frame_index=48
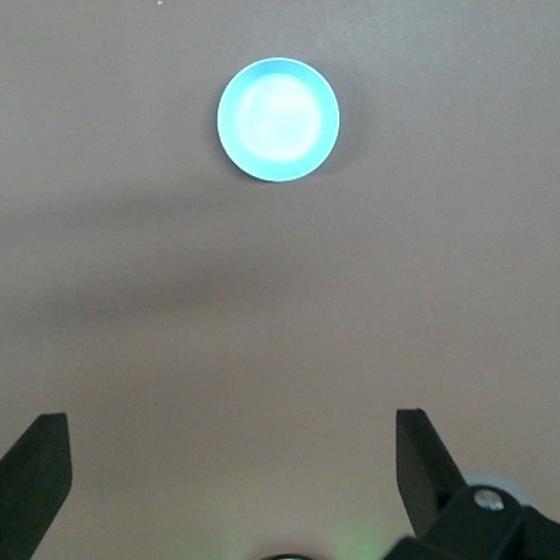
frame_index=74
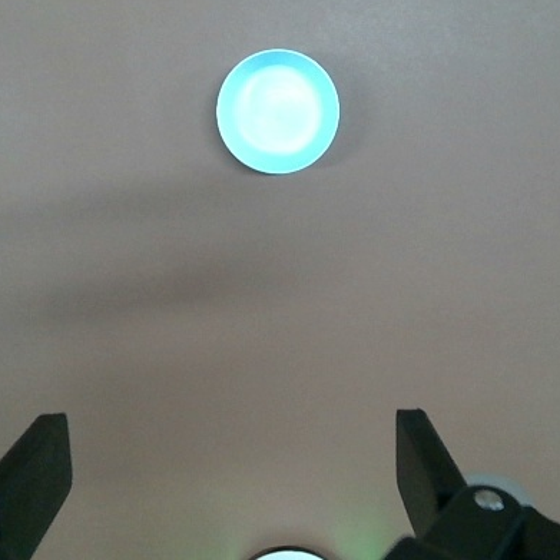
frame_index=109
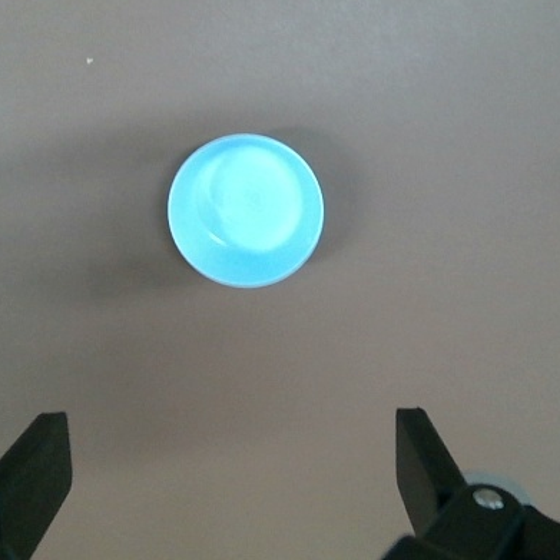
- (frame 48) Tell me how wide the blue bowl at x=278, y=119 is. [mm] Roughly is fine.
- About 125 millimetres.
